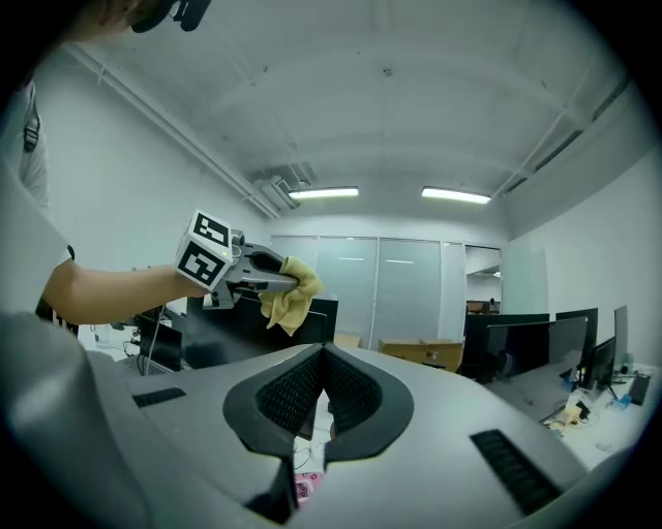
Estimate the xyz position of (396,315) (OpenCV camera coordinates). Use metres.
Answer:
(1.188, 0.898, 2.547)

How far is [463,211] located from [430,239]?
1.05 meters

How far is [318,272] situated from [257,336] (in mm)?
2671

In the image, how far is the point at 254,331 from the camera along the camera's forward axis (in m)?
0.38

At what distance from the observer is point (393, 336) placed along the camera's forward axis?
249.7 centimetres

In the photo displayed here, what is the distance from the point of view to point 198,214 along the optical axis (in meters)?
0.17

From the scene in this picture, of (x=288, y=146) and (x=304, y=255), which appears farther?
(x=304, y=255)

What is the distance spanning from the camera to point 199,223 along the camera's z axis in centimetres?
16.5

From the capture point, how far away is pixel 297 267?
272 millimetres

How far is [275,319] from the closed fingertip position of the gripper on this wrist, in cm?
21.7

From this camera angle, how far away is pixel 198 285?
0.20m

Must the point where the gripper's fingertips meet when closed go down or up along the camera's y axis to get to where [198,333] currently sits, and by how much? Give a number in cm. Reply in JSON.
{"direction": "down", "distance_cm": 21.3}

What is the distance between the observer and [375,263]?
2803 millimetres

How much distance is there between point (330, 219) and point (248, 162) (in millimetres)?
2057

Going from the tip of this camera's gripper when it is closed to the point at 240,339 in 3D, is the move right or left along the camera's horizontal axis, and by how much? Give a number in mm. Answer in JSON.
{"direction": "left", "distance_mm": 250}

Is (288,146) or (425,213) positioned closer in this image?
(288,146)

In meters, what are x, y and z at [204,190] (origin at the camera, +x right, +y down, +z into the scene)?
(-2.007, -1.194, 1.995)

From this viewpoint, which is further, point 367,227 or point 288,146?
point 367,227

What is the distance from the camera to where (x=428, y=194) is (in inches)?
80.98

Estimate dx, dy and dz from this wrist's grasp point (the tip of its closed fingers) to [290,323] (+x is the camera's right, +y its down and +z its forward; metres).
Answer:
(-0.071, 0.067, 0.193)

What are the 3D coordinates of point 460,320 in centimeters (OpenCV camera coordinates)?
(235.8, 100.9, 222.2)

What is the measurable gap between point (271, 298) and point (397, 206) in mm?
3243

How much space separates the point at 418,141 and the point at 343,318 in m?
3.26

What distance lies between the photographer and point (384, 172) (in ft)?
9.06

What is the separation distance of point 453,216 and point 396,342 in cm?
264.1
